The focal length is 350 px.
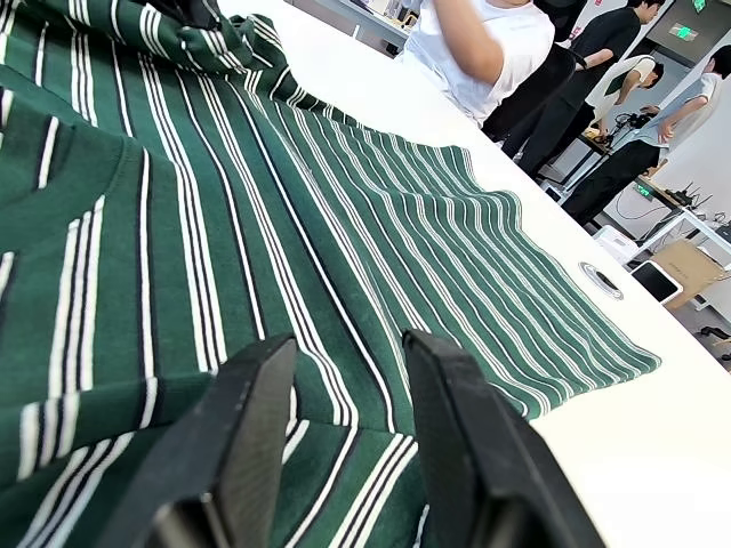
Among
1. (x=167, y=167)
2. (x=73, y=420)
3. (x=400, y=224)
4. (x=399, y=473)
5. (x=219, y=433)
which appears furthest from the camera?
(x=400, y=224)

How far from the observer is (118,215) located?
13.8cm

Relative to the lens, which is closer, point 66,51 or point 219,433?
point 219,433

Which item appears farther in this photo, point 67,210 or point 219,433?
point 67,210

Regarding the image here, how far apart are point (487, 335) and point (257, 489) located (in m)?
0.19

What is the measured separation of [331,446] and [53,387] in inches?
3.28

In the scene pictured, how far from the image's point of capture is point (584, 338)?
0.29m

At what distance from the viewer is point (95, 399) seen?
0.298ft

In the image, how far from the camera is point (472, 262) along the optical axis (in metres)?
0.30

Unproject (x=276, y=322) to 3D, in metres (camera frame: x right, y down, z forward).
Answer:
(-0.036, 0.011, 0.148)

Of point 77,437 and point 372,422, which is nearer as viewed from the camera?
point 77,437

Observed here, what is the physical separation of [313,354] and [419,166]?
0.31 metres

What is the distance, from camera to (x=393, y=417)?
14.2cm

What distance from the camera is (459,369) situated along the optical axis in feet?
0.24

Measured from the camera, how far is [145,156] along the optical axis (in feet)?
0.52

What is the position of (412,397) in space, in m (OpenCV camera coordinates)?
(0.014, 0.029, 0.097)

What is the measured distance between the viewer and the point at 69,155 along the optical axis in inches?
5.34

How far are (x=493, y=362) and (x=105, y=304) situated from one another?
0.20 m

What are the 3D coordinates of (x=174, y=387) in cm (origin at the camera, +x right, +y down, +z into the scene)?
(-5.6, 2.7, 10.3)

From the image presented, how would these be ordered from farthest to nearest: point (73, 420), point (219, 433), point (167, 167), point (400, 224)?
point (400, 224) → point (167, 167) → point (73, 420) → point (219, 433)

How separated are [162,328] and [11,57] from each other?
0.18 meters

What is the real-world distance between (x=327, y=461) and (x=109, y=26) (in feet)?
0.92

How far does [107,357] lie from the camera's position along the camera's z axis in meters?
0.11
